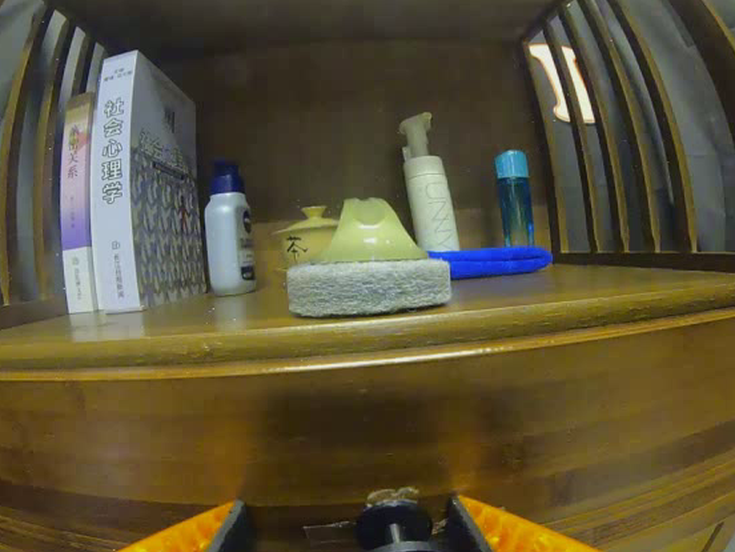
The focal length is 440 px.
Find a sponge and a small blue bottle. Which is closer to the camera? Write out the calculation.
Sponge: at (340, 288), depth ≈ 17.9 cm
Small blue bottle: at (511, 162), depth ≈ 39.4 cm
Comparison: 17.9 < 39.4
Closer to the camera: sponge
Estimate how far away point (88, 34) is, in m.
0.311
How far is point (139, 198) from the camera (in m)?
0.298
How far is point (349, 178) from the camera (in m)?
0.490
